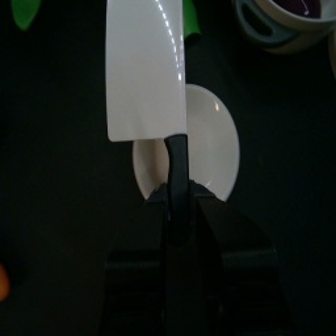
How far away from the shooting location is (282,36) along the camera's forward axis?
17.1 centimetres

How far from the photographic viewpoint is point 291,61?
215 millimetres

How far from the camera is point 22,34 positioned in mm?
233
